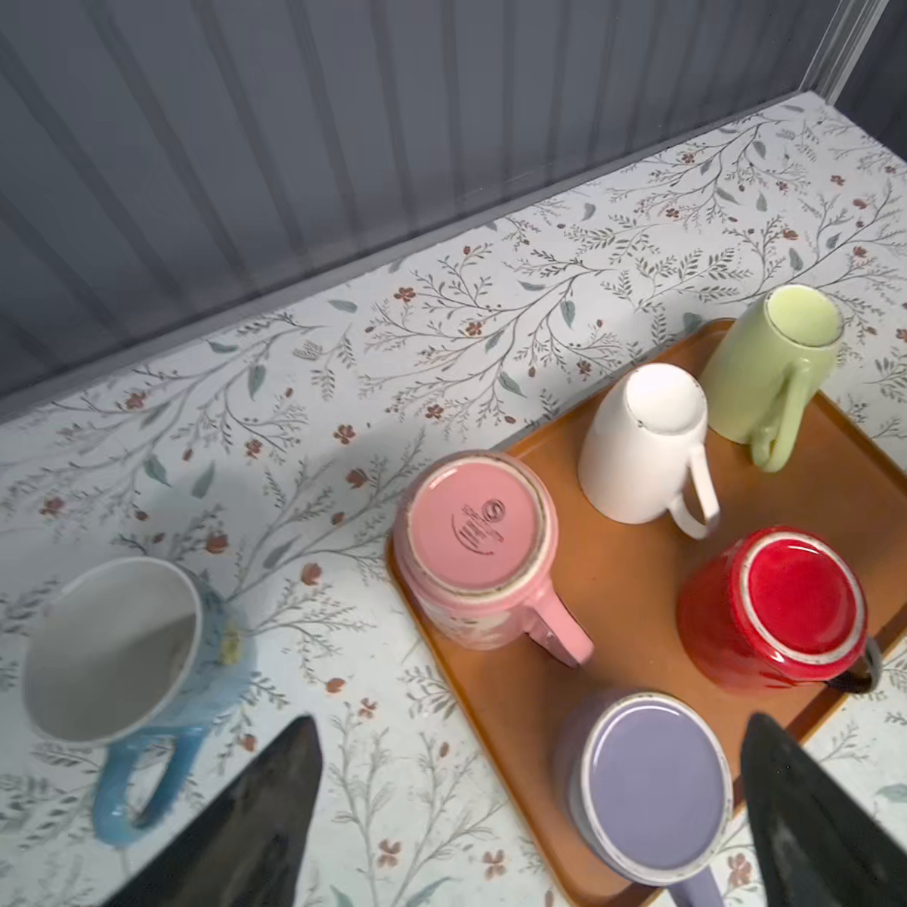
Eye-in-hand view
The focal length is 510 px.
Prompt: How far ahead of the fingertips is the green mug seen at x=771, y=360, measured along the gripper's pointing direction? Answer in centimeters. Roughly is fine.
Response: 28 centimeters.

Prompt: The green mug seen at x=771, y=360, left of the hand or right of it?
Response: Right.

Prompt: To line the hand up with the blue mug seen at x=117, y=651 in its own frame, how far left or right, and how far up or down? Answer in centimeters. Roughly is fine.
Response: Left by 24 centimeters, down by 14 centimeters.

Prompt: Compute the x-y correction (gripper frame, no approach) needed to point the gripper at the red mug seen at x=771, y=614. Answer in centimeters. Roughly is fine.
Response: Right by 14 centimeters, down by 11 centimeters.

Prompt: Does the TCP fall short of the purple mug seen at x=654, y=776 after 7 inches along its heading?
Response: No.

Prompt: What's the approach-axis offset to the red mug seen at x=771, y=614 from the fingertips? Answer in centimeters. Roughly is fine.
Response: 15 centimeters.

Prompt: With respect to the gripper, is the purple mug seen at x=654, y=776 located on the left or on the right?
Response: Right.

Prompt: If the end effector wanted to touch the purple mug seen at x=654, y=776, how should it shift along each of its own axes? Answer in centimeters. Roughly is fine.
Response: Right by 6 centimeters, down by 15 centimeters, forward by 9 centimeters.

